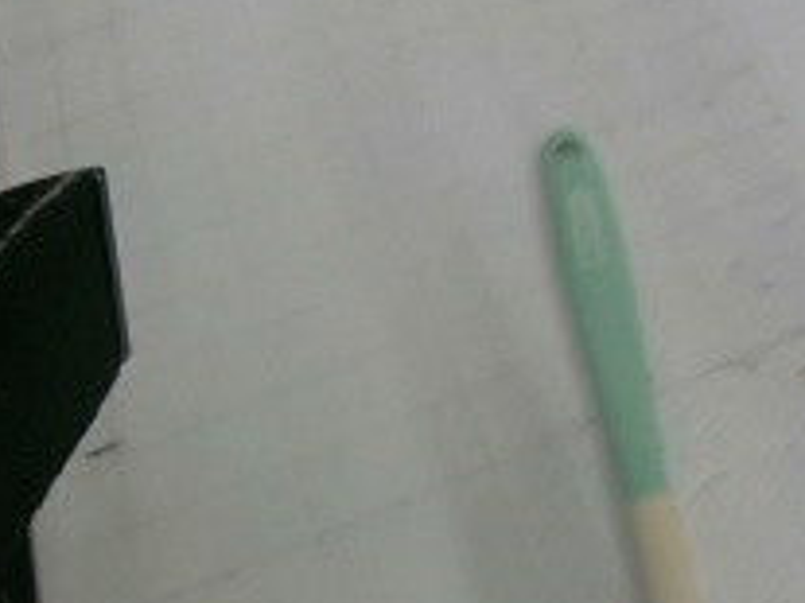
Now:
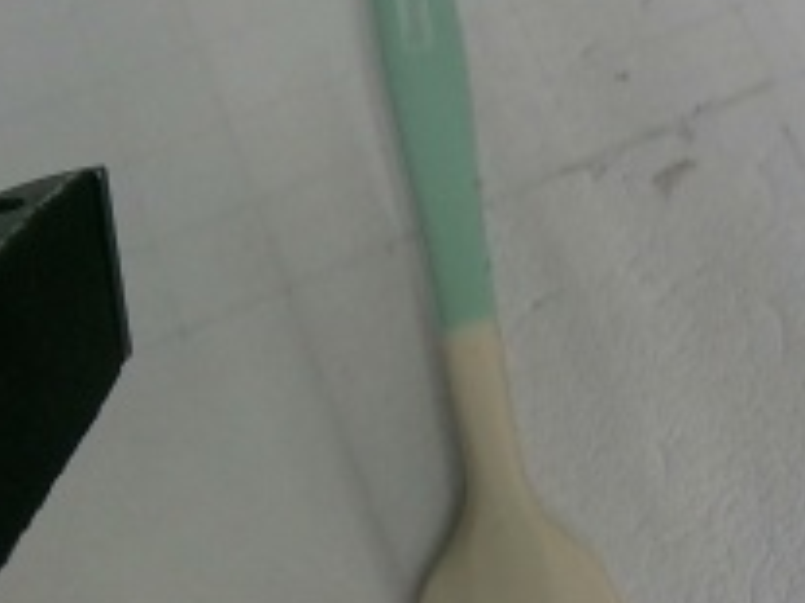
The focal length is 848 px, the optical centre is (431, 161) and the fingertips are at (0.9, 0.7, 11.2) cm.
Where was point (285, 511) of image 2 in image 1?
out of view
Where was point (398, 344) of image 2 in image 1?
[587, 516]
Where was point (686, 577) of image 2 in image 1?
out of view
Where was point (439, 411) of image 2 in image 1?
[627, 579]
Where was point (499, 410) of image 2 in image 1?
[682, 579]
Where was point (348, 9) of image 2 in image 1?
[533, 236]
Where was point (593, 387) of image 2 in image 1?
[765, 561]
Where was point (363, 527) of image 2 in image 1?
out of view
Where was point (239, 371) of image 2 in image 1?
[449, 539]
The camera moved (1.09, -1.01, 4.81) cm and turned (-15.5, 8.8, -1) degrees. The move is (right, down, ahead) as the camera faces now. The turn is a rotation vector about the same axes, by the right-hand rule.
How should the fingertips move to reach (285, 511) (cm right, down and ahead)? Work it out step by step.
Same point in image 1: out of view, so can't triangulate
Depth ≈ 17.3 cm
Right of the camera = (x - centre x) * depth / focal length = (285 - 431) * 17.3 / 848 = -3.0 cm
Down from the camera = (y - centre y) * depth / focal length = (511 - 161) * 17.3 / 848 = 7.1 cm
Offset = (right, down, depth) - fingertips = (-3.0, 7.1, 17.3) - (0.9, 0.7, 11.2) = (-3.9, 6.4, 6.1) cm
Is that point where the fingertips would close? no
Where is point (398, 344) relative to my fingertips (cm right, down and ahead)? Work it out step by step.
Same point in image 1: (587, 516)
Lens distortion: small
With the camera's turn undone = (587, 516) rotated by (15.5, -8.8, 1) degrees = (444, 266)
Parallax in y = 266 - 344 = -78 px
Pixels from centre = 266 - 161 = 105 px
Depth = (focal length * move down - pixels from centre * move ahead) / parallax = (848 * (-1.01) - 105 * 4.81) / (-78) = (-856.48 - 505.05) / (-78) = -1361.53 / (-78) = 17.5 cm
Right of the camera = (x - centre x) * depth / focal length = (398 - 431) * 17.5 / 848 = -0.7 cm
Down from the camera = (y - centre y) * depth / focal length = (344 - 161) * 17.5 / 848 = 3.8 cm
Offset = (right, down, depth) - fingertips = (-0.7, 3.8, 17.5) - (0.9, 0.7, 11.2) = (-1.6, 3.1, 6.3) cm
Is that point where the fingertips would close? no
